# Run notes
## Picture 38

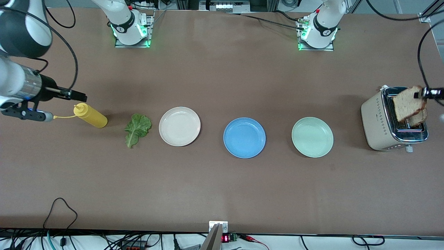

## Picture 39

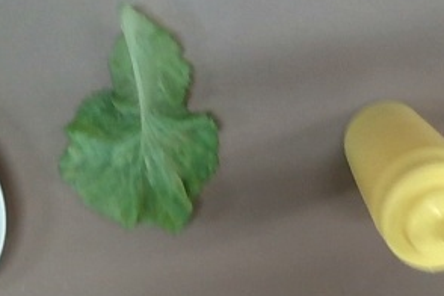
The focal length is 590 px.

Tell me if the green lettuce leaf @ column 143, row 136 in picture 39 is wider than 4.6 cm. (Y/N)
Y
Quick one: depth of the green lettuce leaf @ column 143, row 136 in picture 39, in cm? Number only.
44.1
